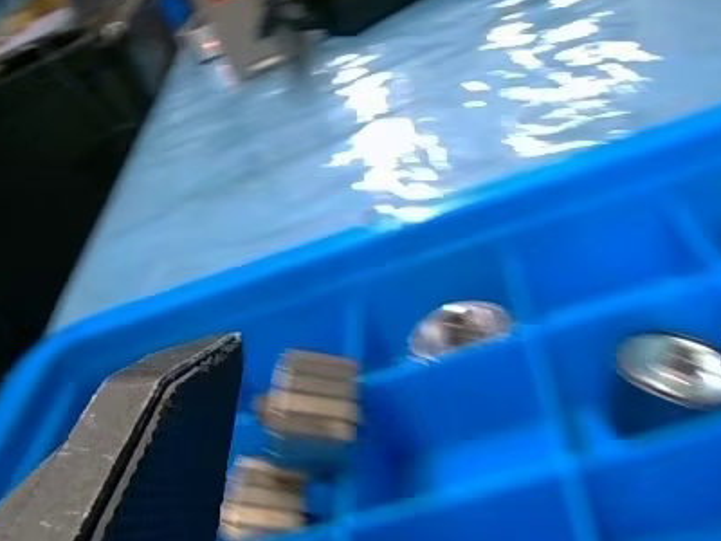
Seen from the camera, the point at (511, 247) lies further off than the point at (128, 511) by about 139 millimetres.
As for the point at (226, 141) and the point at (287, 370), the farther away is the point at (226, 141).
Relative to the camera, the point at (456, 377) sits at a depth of 185 millimetres.
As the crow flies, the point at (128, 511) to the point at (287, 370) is 121 millimetres.
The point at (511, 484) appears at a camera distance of 149 millimetres.
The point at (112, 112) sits 862 millimetres from the camera.
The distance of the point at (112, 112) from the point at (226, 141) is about 371 millimetres.
